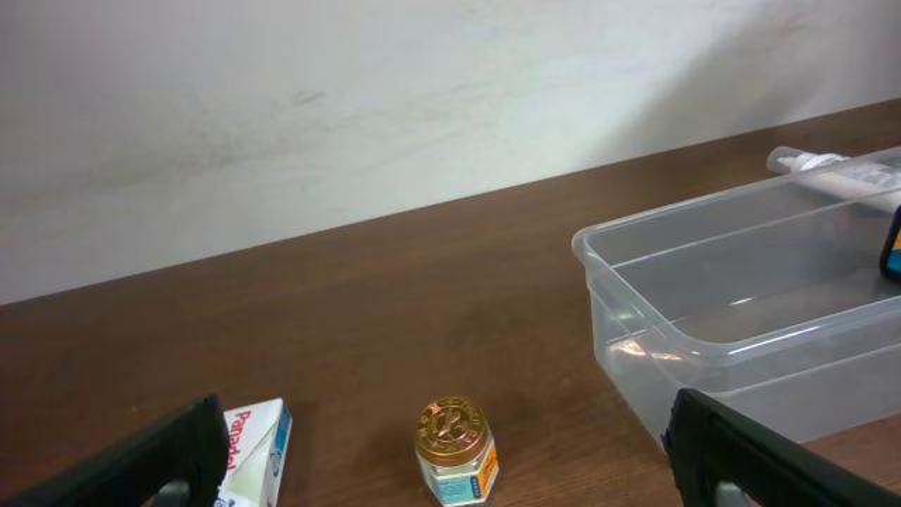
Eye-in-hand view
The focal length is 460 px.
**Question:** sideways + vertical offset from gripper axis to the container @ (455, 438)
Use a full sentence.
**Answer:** The alignment correction needed for the container @ (455, 438) in the gripper's frame is 0.2 cm right and 11.7 cm down.

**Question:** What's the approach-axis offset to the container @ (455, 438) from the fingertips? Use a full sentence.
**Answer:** The forward distance from the fingertips along the gripper's pointing direction to the container @ (455, 438) is 9.9 cm.

